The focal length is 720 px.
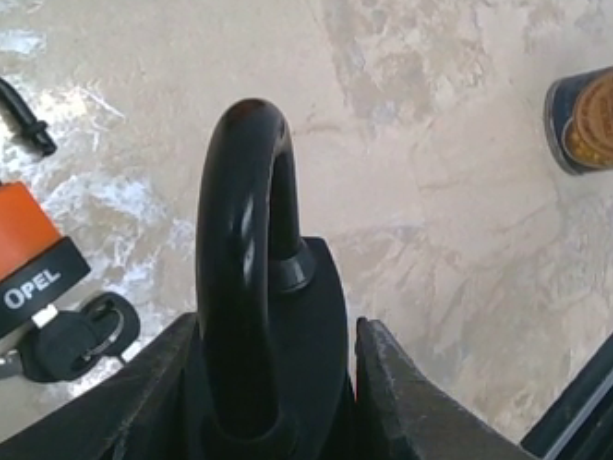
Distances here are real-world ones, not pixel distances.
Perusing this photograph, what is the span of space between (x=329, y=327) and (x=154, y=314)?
19.0 centimetres

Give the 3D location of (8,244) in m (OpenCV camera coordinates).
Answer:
(-0.100, 0.005, 0.242)

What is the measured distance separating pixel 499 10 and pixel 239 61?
229 mm

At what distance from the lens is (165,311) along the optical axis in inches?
11.88

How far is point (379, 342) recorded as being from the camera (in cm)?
12.4

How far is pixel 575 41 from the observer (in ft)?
1.790

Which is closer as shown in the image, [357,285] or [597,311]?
[357,285]

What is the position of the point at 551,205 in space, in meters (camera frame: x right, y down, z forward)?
(0.172, -0.017, 0.502)

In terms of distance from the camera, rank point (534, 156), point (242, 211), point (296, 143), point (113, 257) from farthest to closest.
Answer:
point (534, 156) > point (296, 143) > point (113, 257) > point (242, 211)

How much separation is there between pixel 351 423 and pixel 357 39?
1.001 feet

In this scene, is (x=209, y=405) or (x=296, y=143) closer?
(x=209, y=405)

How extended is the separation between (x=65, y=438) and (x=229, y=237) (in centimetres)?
3.0

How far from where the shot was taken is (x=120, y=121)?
0.969 feet

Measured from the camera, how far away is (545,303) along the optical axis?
48.5 cm

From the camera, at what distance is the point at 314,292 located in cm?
12.4

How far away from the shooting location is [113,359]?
0.286 metres

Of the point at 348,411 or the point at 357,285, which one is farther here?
the point at 357,285

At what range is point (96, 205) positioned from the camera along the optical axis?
28.6cm

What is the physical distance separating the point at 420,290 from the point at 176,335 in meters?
0.290

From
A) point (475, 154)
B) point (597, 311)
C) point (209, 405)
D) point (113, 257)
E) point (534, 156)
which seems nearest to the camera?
point (209, 405)

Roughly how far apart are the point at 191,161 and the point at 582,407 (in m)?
0.344

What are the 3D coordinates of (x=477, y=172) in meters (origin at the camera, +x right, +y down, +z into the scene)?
(0.107, -0.036, 0.450)

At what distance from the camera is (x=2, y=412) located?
10.12 inches
